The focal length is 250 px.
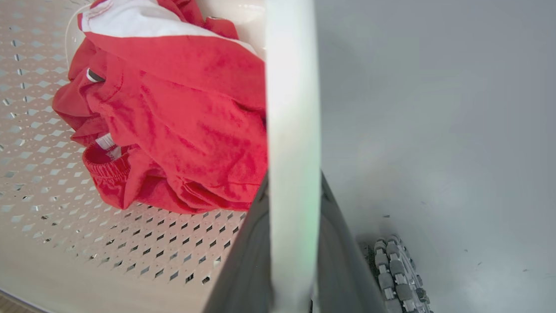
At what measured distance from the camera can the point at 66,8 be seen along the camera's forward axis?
22.6cm

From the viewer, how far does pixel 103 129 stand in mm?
261

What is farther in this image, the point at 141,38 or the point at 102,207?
the point at 102,207

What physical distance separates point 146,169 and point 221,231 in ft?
0.292

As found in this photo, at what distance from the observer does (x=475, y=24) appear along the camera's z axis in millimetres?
178

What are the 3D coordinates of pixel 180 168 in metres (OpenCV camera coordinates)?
(-0.081, 0.010, 0.208)

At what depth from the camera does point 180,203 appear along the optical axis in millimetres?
248

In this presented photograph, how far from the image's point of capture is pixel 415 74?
0.658 feet

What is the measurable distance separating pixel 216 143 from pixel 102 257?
0.142m

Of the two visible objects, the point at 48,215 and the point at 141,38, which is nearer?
the point at 141,38

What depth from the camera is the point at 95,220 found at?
0.248 meters

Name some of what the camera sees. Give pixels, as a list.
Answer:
- roller wheel (401,282)

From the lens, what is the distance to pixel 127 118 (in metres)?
0.199

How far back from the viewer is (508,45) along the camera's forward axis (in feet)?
0.579

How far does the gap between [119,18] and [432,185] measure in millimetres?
288

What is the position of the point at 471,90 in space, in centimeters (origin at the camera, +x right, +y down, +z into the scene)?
(15.8, -5.4, 19.2)

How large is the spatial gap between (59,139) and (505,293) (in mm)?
488
